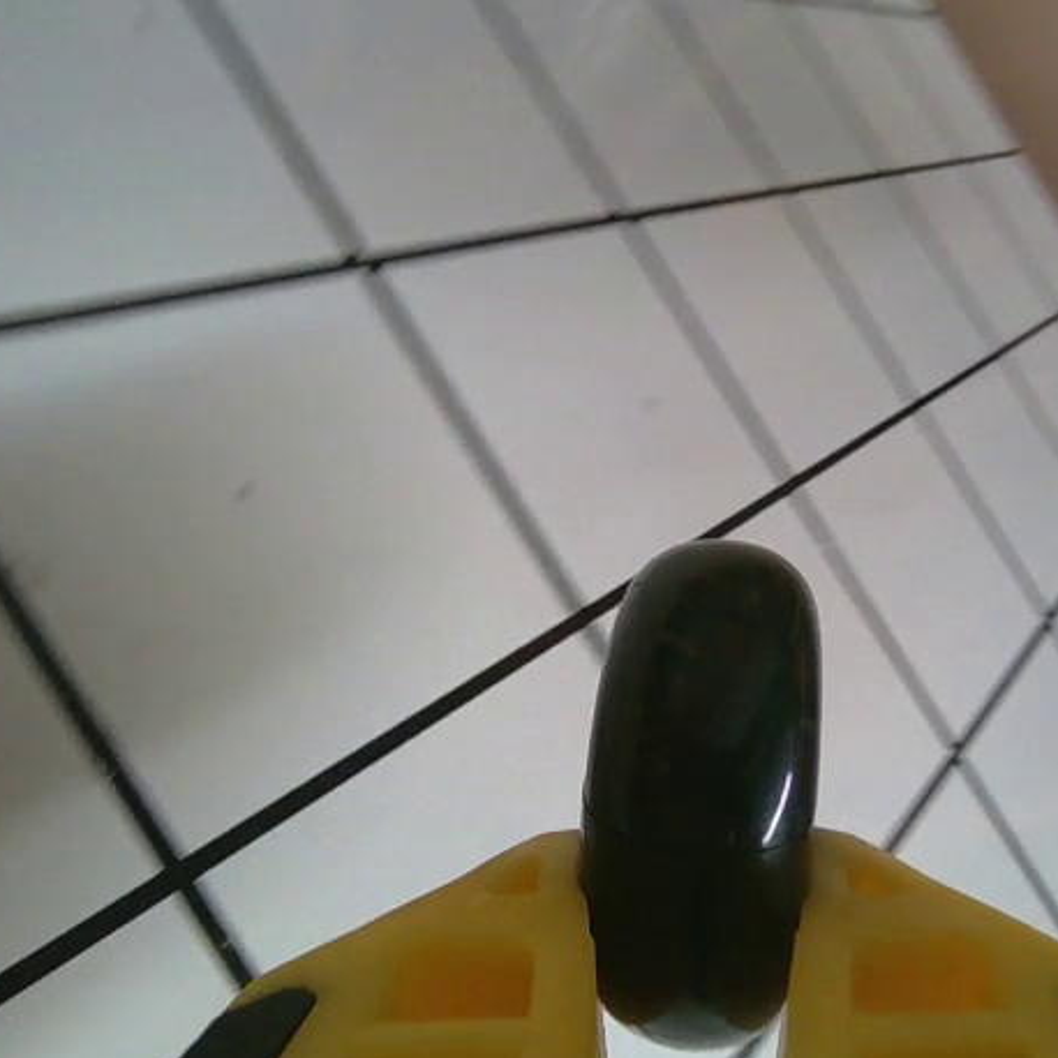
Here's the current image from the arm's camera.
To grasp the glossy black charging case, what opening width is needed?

Roughly 20 millimeters

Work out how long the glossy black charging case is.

Roughly 46 millimeters

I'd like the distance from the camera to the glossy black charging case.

Roughly 77 millimeters

